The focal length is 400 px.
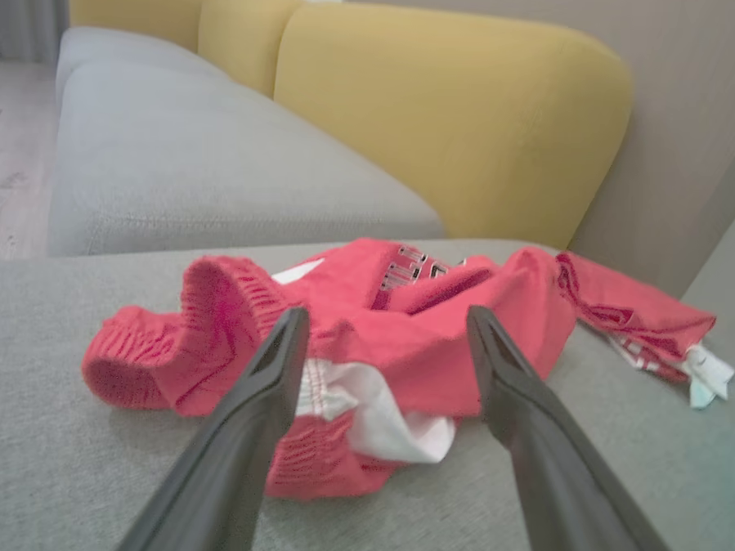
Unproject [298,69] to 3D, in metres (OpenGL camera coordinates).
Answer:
(-0.217, 0.647, -1.277)

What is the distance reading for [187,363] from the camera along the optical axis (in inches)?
6.38

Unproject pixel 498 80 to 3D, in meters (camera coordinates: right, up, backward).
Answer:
(0.218, 0.325, -0.659)

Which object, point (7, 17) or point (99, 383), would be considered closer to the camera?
point (99, 383)

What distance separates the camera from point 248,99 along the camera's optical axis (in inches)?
42.57

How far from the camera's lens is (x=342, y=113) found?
105.5 cm

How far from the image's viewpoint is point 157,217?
0.45 m

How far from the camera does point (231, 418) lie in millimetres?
72

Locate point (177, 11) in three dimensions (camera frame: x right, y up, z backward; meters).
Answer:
(-1.004, 1.394, -2.141)

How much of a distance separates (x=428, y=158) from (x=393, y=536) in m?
0.73

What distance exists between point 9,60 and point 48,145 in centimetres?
172.4

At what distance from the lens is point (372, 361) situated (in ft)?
0.55

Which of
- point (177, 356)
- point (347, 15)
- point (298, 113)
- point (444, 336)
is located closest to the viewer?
point (177, 356)

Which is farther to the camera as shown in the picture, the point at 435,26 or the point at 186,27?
the point at 186,27

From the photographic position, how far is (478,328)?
3.75 inches

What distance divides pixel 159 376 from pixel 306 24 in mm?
1351

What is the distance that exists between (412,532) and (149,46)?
2.07 meters

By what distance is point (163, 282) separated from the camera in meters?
0.27

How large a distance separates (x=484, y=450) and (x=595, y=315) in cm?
20.5

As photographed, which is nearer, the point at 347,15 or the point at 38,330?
the point at 38,330

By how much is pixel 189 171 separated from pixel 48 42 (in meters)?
3.10

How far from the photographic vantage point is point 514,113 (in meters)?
0.64

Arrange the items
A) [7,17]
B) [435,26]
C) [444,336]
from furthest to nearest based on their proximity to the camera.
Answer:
[7,17]
[435,26]
[444,336]
